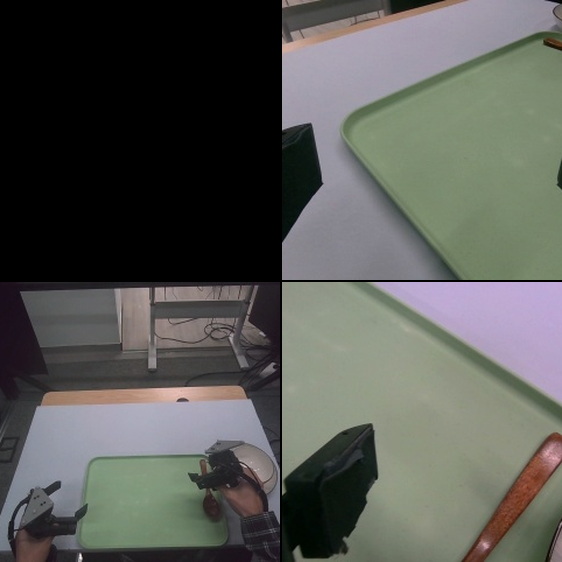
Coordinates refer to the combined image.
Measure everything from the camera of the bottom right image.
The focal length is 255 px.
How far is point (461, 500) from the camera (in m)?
0.154
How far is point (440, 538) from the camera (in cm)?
14.5
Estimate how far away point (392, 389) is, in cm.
18.8
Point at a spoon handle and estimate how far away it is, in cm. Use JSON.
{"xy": [519, 496], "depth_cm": 15.0}
